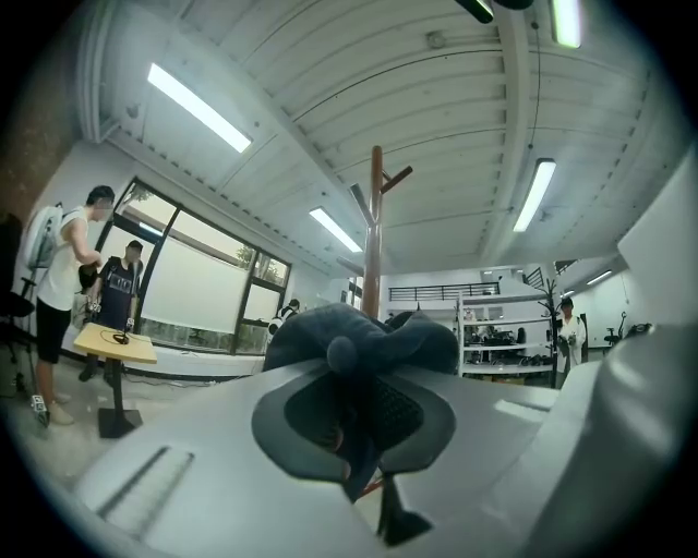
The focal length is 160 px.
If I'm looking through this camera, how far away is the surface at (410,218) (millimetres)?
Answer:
Around 2286 millimetres.
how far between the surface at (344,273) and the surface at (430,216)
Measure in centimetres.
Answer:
Around 276.9 centimetres.
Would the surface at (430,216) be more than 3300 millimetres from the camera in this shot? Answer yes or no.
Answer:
No.
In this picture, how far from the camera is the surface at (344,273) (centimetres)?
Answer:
Around 447.8 centimetres.
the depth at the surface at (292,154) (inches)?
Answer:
Around 57.9 inches.
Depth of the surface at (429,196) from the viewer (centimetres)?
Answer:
Around 183.7 centimetres.
